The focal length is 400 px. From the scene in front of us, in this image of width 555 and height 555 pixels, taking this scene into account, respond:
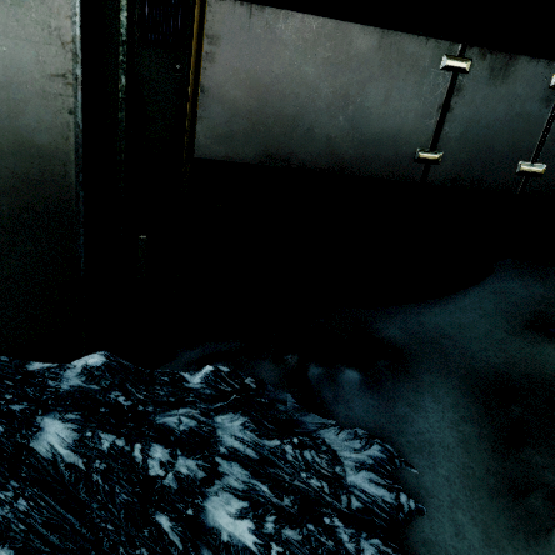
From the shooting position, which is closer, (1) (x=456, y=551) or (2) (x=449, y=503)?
(1) (x=456, y=551)

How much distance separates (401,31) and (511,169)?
840 millimetres

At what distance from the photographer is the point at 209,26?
138 cm

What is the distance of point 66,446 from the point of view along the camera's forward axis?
1016 millimetres

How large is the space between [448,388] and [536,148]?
1163mm

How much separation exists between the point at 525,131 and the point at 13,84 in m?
2.12

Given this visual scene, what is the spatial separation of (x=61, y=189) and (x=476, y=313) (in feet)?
6.70

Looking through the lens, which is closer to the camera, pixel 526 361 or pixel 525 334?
pixel 526 361

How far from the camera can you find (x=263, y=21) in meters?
1.41

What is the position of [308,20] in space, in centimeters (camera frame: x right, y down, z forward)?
(11, -96, 145)

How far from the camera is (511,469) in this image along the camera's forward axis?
1.45 m

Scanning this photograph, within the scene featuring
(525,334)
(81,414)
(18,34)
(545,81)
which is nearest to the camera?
(81,414)

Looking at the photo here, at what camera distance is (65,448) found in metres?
1.01

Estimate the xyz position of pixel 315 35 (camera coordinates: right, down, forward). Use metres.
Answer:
(0.14, -0.92, 1.48)

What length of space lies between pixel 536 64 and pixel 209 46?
4.50 ft

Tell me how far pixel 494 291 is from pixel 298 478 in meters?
1.54

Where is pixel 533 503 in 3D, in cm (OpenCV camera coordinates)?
(78, 69, 135)

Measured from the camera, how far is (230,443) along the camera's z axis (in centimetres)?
127

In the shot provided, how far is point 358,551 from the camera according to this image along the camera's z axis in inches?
48.7

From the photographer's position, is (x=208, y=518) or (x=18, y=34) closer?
(x=208, y=518)

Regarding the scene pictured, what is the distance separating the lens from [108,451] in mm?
1057

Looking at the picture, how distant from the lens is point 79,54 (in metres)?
1.33

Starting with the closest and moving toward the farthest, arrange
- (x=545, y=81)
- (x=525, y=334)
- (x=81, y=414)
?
(x=81, y=414), (x=545, y=81), (x=525, y=334)
